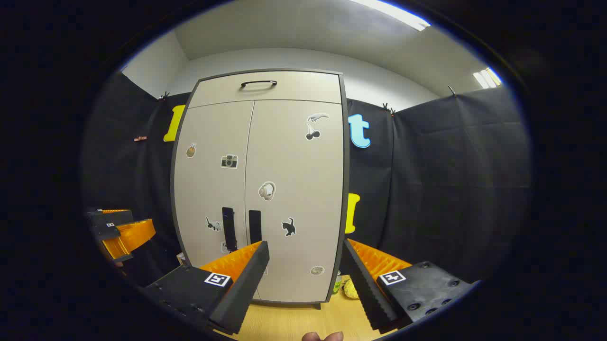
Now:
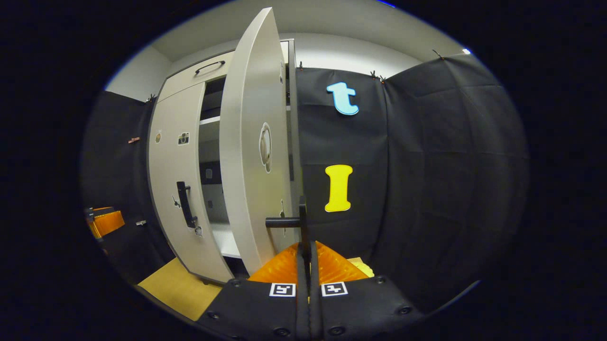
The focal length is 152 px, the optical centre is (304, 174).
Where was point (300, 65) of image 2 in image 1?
hidden
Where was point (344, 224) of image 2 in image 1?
hidden
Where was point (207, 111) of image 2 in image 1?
hidden
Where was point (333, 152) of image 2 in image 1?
hidden
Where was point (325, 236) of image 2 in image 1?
hidden
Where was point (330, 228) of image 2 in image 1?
hidden
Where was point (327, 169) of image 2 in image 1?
hidden
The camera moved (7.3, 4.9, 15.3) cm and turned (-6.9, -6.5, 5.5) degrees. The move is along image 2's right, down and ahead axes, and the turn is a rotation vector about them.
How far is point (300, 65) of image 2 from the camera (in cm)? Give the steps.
Match in image 1: hidden, so can't triangulate
Estimated depth: about 50.3 cm
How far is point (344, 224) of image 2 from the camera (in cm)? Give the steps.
Match in image 1: hidden, so can't triangulate
Estimated depth: about 55.3 cm
